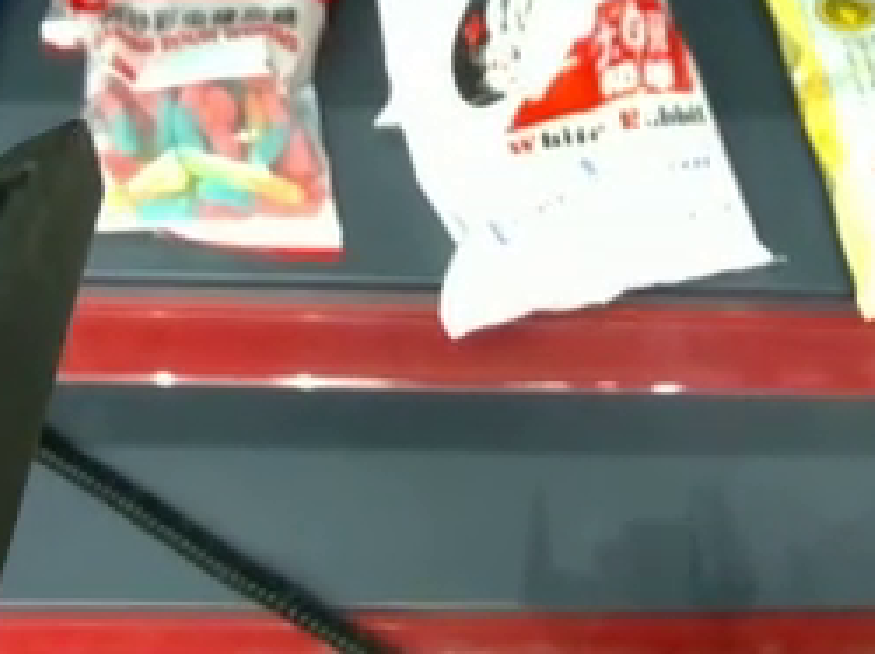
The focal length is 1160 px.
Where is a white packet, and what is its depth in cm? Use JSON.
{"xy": [554, 117], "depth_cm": 45.0}
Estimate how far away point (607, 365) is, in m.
0.47
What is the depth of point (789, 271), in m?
0.46
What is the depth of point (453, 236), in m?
0.46
